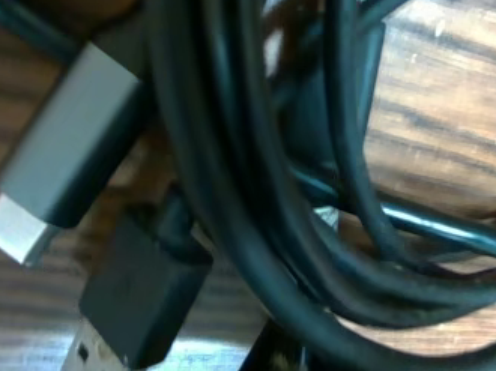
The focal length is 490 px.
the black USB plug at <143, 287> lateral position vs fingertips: 22 mm left
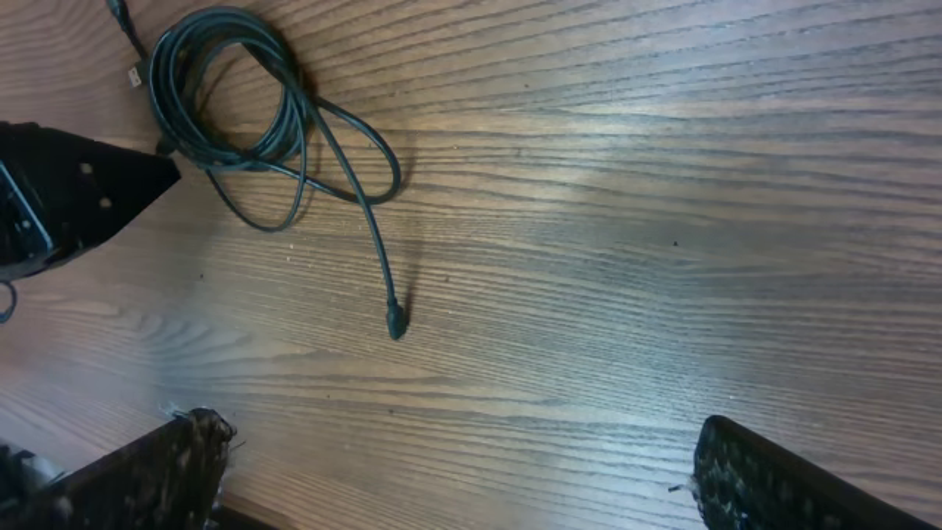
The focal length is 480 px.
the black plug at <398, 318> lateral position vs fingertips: 46 mm left
